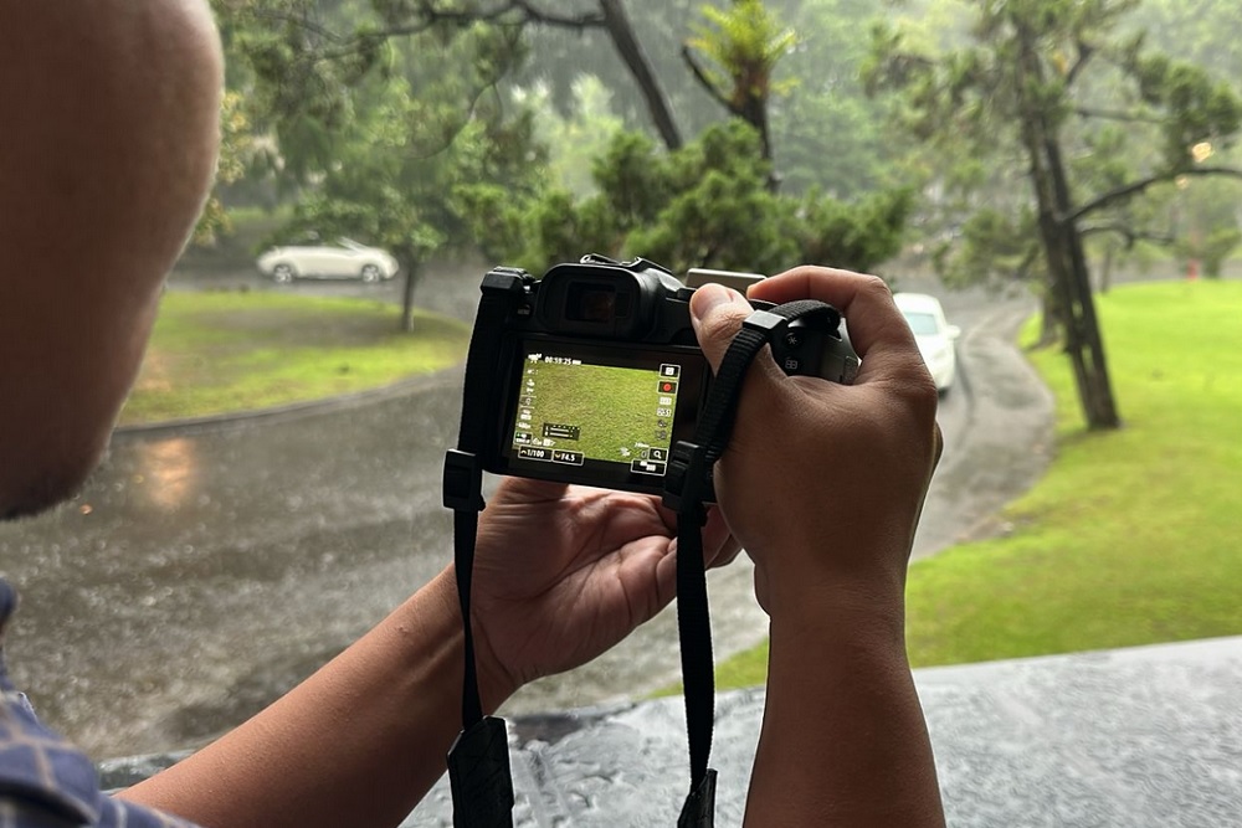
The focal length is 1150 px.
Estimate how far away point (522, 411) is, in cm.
41.7
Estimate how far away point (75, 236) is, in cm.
30.3
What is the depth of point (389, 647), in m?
0.44
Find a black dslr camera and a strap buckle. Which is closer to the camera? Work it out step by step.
Black dslr camera: at (605, 371), depth ~ 41.3 cm
Strap buckle: at (686, 479), depth ~ 36.6 cm
Comparison: 36.6 < 41.3
Closer to the camera: strap buckle
